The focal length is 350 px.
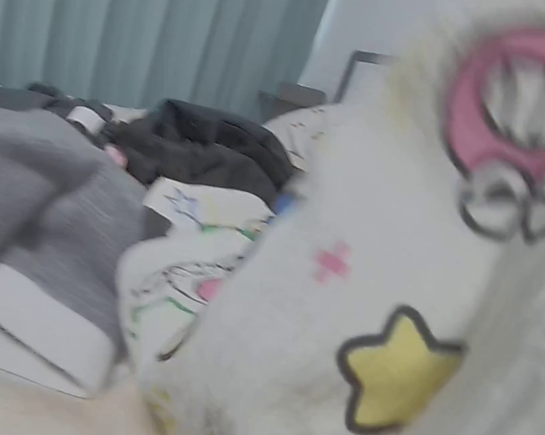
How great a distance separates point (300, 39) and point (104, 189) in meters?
1.669

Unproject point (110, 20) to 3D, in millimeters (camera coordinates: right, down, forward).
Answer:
(-574, -748, 1137)

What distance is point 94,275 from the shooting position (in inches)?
6.35

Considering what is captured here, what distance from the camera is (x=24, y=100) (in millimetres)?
351

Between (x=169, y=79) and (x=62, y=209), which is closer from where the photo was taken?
(x=62, y=209)

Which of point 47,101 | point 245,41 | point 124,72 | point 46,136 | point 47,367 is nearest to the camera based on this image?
point 47,367

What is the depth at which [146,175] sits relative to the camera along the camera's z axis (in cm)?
37.0

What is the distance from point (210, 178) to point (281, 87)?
1381mm

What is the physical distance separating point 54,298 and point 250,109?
1644 millimetres

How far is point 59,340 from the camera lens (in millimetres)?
127

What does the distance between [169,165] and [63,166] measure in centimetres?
22.1

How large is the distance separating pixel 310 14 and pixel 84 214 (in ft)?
5.609

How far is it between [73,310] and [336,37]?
5.379 feet

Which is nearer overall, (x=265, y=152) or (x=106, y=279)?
(x=106, y=279)

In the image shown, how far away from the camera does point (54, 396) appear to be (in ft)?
0.384

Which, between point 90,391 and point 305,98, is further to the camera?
point 305,98

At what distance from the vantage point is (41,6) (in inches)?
38.64

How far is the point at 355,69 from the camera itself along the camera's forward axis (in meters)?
1.344

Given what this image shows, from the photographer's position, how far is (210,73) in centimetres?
147.2

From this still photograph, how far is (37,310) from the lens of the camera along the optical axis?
5.18 inches

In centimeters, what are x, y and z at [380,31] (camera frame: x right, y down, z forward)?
(42.3, -73.4, 128.7)

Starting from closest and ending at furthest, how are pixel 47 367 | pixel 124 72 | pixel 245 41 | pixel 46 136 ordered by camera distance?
pixel 47 367 < pixel 46 136 < pixel 124 72 < pixel 245 41

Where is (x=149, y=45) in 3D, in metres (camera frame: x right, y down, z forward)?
(-0.459, -0.677, 1.251)
